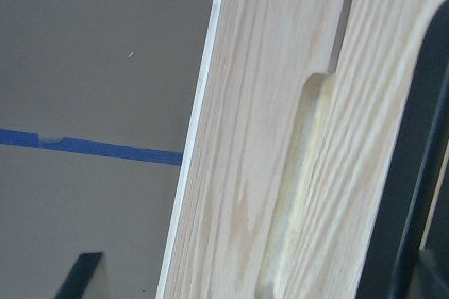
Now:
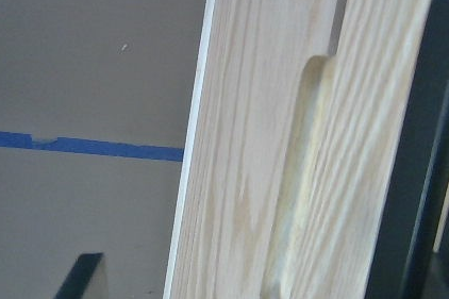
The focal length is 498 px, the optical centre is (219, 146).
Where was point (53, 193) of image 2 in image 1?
[56, 191]
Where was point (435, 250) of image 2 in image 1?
[422, 247]
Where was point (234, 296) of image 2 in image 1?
[229, 294]
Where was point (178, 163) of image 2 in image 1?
[176, 166]
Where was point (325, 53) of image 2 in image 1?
[324, 71]
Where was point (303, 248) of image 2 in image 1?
[298, 250]
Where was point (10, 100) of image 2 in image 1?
[20, 101]
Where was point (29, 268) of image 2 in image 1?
[29, 263]
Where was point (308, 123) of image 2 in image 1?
[306, 135]
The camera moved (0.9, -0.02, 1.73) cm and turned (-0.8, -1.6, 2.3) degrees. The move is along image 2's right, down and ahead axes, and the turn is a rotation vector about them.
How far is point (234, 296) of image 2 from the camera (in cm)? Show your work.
Match in image 1: (229, 294)
Lens distortion: small
Without the rotation = (229, 294) rotated by (0.8, 1.6, -2.3) degrees = (249, 286)
Shift in x = 249 - 234 = 15 px
Pixels from centre = 249 - 219 = 30 px
Depth = (focal length * move right - pixels from centre * move ahead) / shift = (498 * 0.9 - 30 * 1.73) / 15 = (448.2 - 51.9) / 15 = 396.3 / 15 = 26.4 cm
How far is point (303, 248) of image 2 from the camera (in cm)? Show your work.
Match in image 1: (298, 250)
Lens distortion: small
Without the rotation = (298, 250) rotated by (0.8, 1.6, -2.3) degrees = (316, 240)
Shift in x = 316 - 303 = 13 px
Pixels from centre = 316 - 219 = 97 px
Depth = (focal length * move right - pixels from centre * move ahead) / shift = (498 * 0.9 - 97 * 1.73) / 13 = (448.2 - 167.81) / 13 = 280.39 / 13 = 21.6 cm
